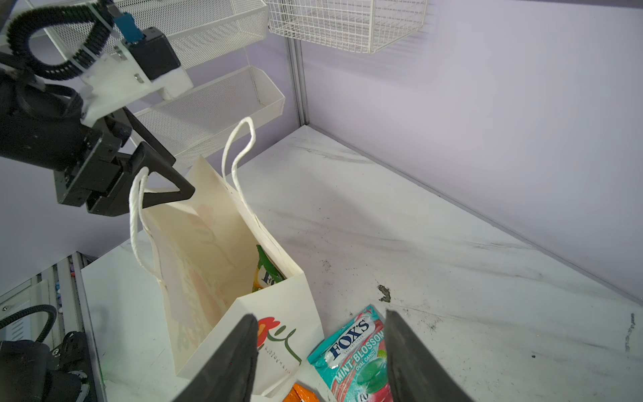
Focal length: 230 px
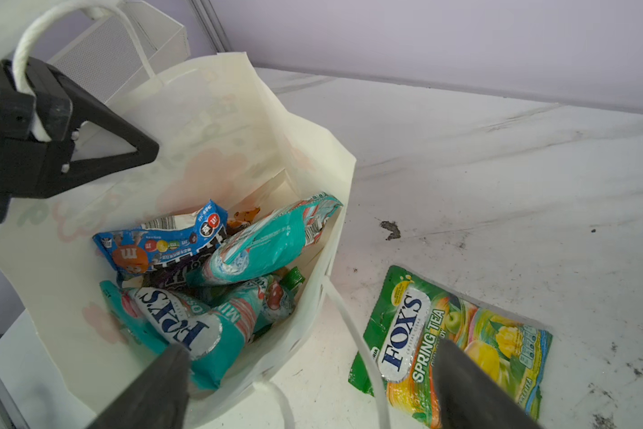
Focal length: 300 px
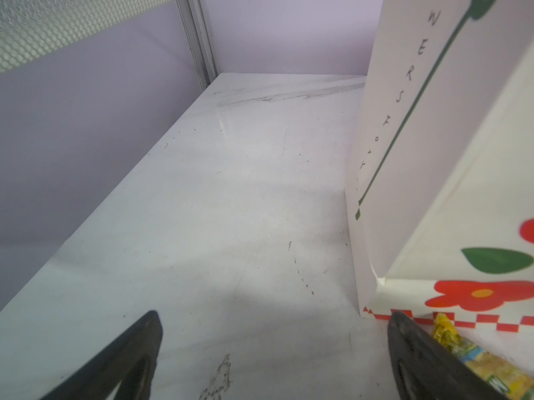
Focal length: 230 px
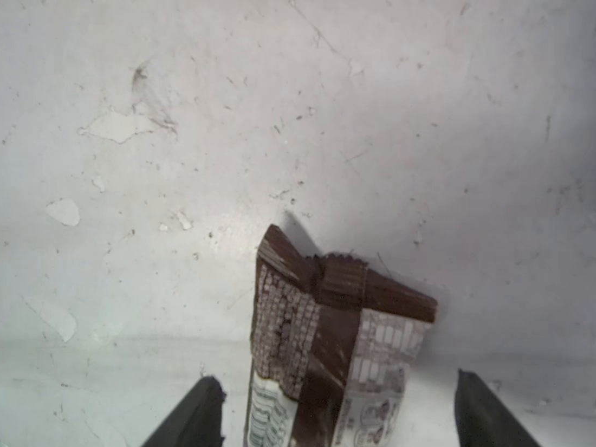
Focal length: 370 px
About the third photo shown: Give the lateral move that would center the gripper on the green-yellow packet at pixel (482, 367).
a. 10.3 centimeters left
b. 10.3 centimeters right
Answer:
b. 10.3 centimeters right
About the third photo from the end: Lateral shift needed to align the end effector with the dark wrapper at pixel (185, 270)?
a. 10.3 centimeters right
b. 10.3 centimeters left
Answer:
b. 10.3 centimeters left
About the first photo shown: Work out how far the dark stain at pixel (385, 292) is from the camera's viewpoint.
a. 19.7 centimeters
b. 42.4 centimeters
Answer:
b. 42.4 centimeters
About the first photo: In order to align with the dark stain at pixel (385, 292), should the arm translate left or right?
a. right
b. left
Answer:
a. right
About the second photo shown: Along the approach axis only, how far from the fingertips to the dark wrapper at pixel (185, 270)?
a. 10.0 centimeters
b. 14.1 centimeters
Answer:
b. 14.1 centimeters
